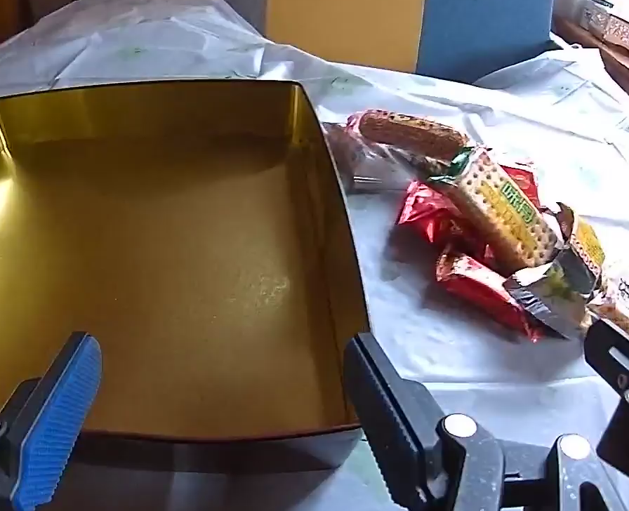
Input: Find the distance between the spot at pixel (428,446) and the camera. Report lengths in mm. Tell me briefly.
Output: Maybe 76 mm.
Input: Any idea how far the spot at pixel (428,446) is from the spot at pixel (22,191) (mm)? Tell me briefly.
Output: 319 mm
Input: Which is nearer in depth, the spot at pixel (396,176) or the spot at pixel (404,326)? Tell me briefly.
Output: Should be the spot at pixel (404,326).
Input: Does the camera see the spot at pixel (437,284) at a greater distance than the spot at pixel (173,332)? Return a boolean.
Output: true
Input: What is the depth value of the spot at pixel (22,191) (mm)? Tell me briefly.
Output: Roughly 268 mm from the viewpoint.
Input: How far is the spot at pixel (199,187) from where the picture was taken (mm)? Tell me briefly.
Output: I'd estimate 294 mm.
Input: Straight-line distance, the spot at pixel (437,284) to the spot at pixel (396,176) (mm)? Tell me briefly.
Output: Roughly 93 mm in a straight line.
